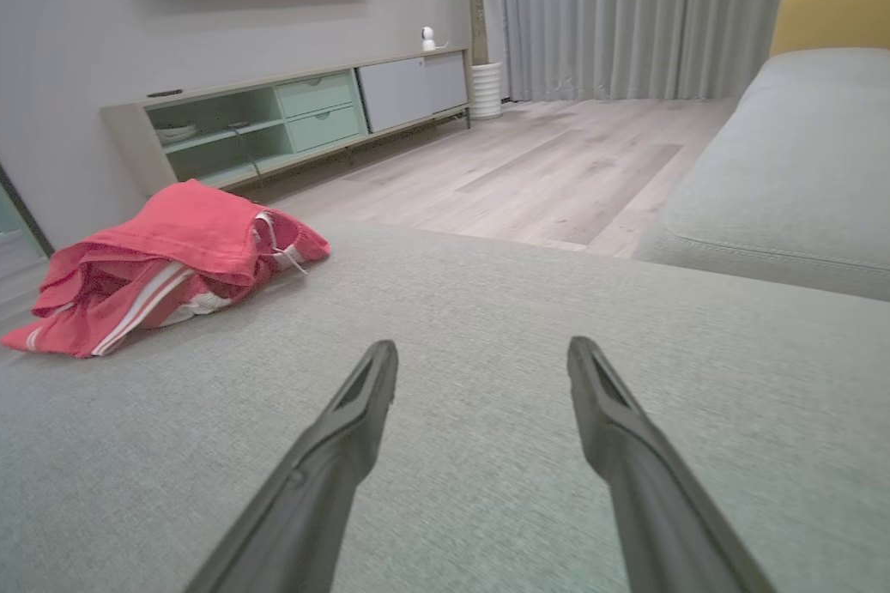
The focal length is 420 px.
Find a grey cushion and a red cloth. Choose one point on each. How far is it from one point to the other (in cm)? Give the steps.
Grey cushion: pixel (850, 192), depth ≈ 45.1 cm
Red cloth: pixel (176, 263), depth ≈ 31.6 cm
Offset in the image plane ≈ 64.6 cm
Depth offset = 45.1 - 31.6 = 13.5 cm
Distance = √(offset in the image plane² + depth offset²) = √(64.6² + 13.5²) = 66.0 cm
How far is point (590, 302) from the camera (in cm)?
29.2
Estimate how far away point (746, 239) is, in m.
0.44
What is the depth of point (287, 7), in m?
2.04
